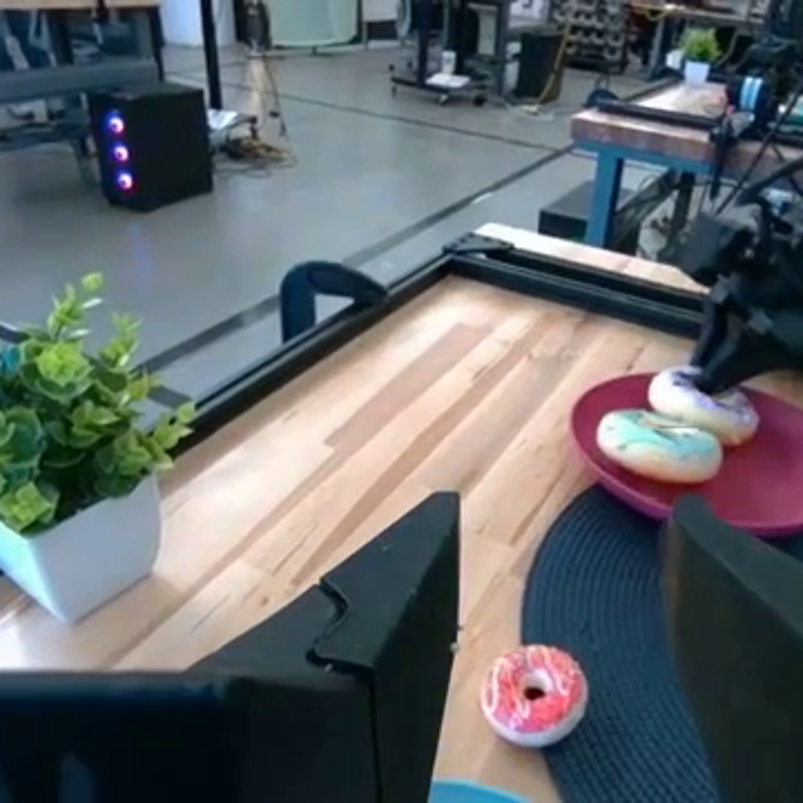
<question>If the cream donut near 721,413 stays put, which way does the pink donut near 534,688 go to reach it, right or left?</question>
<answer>right</answer>
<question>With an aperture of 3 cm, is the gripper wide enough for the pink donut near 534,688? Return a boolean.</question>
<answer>false</answer>
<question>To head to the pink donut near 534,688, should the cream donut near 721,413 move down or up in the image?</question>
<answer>down</answer>
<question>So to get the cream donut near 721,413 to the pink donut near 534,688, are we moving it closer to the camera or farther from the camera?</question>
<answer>closer</answer>
